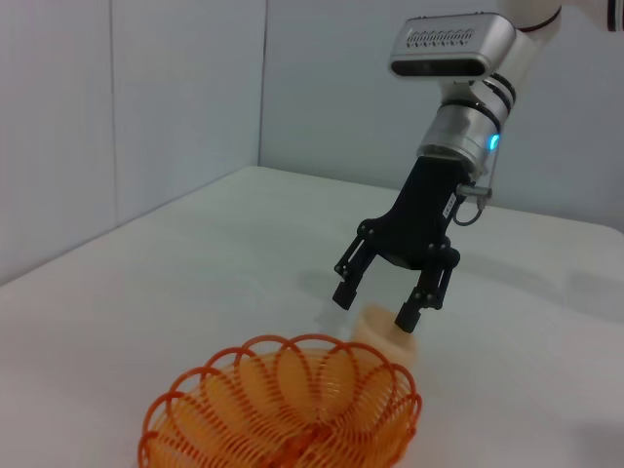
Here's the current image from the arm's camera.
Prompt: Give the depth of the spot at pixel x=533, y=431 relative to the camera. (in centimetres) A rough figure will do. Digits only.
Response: 45

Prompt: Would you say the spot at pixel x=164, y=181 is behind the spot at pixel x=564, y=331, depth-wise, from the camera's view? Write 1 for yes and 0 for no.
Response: 1

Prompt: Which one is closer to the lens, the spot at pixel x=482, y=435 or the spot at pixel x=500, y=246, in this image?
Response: spot at pixel x=482, y=435

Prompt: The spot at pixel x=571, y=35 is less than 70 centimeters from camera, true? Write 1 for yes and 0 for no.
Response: 0

